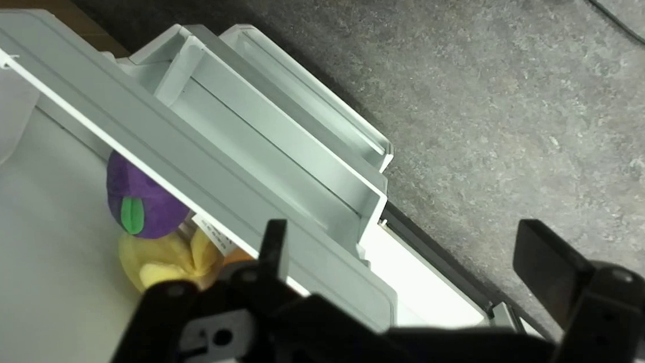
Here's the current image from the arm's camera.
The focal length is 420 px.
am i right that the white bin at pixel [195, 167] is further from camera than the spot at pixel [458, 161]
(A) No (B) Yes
(A)
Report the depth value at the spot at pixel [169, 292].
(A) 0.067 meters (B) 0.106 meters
(B)
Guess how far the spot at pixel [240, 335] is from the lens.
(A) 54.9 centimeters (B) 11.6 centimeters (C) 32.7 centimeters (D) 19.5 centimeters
(B)
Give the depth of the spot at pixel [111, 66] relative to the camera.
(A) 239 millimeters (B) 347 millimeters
(B)
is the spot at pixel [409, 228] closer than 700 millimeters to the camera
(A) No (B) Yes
(A)
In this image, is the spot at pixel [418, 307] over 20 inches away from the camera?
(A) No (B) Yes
(B)
